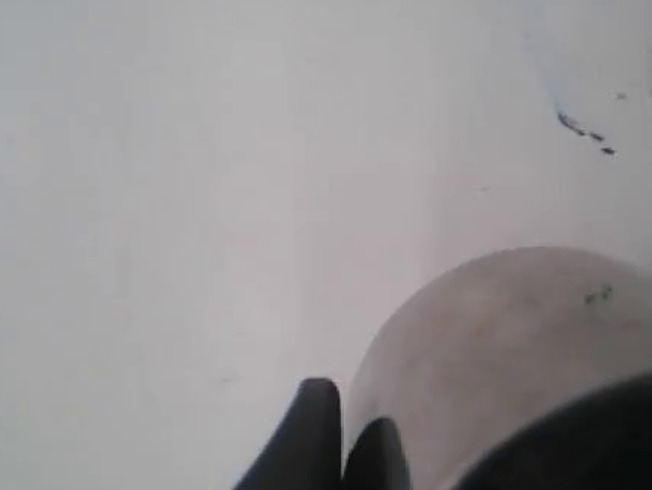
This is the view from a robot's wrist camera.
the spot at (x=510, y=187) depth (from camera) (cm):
17.0
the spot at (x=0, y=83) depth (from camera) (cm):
19.5
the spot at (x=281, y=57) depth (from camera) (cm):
17.8
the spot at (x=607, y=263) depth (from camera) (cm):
16.5
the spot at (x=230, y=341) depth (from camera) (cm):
19.1
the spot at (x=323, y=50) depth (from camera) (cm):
17.5
